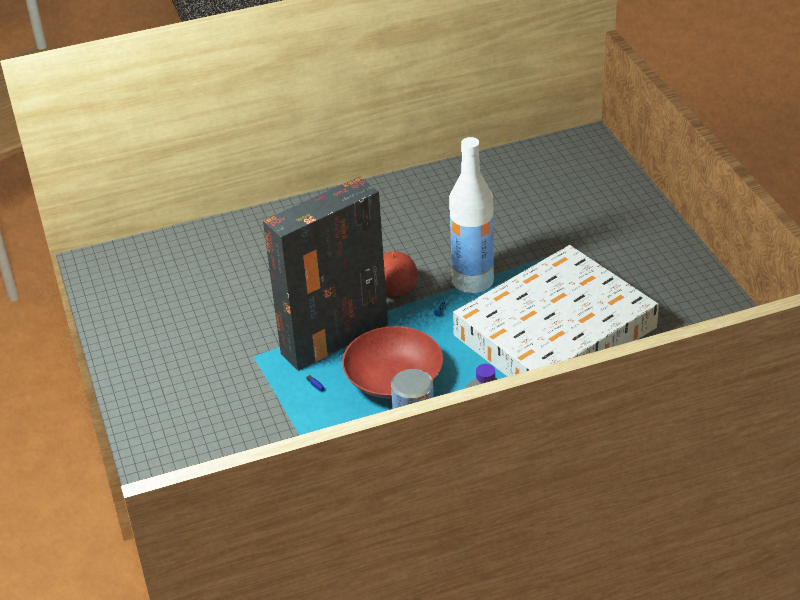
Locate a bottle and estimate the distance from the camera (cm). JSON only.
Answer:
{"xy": [471, 225], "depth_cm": 256.5}

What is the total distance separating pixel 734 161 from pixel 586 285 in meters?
0.335

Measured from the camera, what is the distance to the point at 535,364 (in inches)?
95.84

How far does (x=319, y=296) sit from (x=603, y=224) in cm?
63.1

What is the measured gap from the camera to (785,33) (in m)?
4.864

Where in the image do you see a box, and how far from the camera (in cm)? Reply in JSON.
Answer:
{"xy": [327, 271], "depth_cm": 244.4}

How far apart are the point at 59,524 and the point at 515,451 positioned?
1776 mm

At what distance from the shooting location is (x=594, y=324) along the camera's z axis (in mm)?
2502

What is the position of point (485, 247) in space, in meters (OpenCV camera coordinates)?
(0.150, -0.092, 2.606)

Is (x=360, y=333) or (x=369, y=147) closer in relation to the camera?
(x=360, y=333)

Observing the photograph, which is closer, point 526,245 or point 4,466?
point 526,245

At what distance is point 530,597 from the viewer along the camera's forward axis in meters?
2.117

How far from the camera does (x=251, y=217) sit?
286.7 cm

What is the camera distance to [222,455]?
2.388 m

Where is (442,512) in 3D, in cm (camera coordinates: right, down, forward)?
(5.5, 27.7, 193.5)

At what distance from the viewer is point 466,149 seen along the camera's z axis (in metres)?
2.491

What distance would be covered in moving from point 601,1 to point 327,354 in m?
0.909

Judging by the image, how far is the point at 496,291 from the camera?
2.579 meters

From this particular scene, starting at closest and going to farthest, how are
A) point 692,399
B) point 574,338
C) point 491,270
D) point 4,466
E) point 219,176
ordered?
point 692,399 < point 574,338 < point 491,270 < point 219,176 < point 4,466
